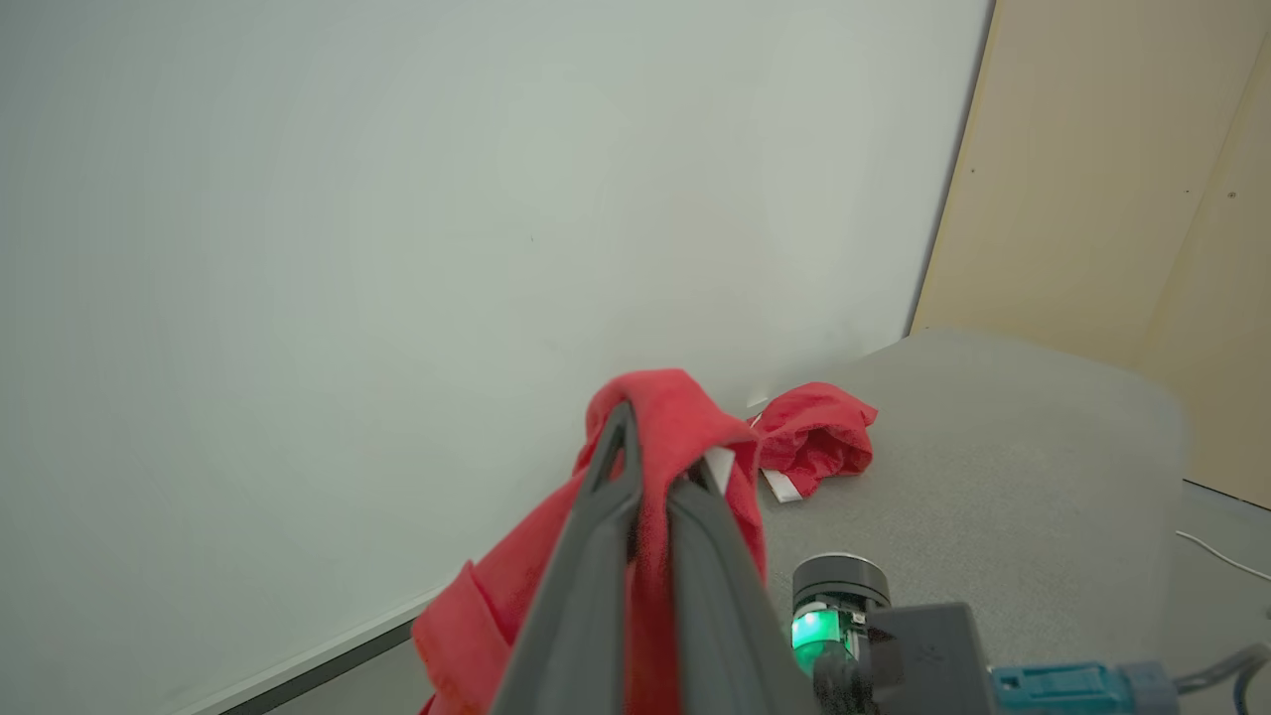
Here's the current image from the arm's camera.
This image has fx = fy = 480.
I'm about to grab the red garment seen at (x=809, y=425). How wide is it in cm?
About 13.6cm
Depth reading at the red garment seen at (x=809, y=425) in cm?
About 55.3cm
